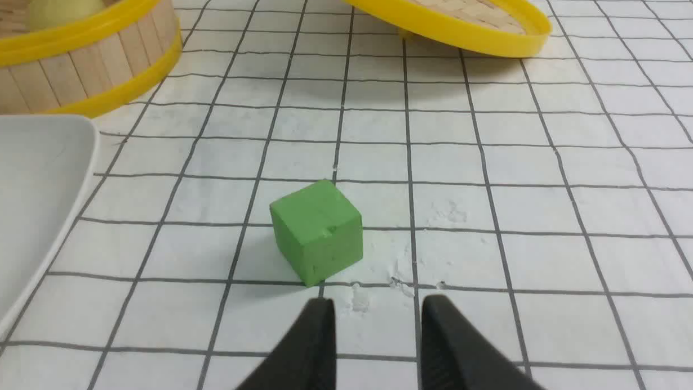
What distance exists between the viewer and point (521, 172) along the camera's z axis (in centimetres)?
32.9

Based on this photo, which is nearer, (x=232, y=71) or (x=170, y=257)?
(x=170, y=257)

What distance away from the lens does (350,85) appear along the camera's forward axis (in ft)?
1.35

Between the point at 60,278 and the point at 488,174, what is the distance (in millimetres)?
255

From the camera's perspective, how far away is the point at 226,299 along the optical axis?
10.24 inches

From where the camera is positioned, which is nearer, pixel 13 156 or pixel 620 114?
pixel 13 156

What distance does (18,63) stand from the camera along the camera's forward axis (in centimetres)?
33.2

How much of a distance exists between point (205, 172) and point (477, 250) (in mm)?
177

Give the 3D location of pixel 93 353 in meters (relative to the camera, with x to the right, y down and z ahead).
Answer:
(-0.117, 0.073, 0.239)

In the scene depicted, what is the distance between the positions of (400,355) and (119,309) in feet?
0.46

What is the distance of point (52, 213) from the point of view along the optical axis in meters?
0.30

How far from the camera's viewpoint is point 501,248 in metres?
0.28

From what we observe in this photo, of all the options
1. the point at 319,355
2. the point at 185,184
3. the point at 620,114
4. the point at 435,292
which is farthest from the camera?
the point at 620,114

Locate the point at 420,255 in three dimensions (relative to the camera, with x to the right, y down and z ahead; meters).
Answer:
(0.041, 0.033, 0.280)

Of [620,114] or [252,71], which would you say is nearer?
[620,114]

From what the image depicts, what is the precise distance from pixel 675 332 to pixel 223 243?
0.769 feet

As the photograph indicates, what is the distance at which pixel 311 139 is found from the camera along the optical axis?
0.36 metres

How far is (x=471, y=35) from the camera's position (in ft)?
1.19

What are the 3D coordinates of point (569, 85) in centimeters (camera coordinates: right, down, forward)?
(17.7, -8.7, 40.6)

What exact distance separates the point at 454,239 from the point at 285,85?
0.661 ft

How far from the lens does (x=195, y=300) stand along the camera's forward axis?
260mm

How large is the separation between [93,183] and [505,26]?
1.215 feet

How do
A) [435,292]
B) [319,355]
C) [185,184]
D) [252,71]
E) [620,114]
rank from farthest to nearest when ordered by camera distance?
[252,71]
[620,114]
[185,184]
[435,292]
[319,355]
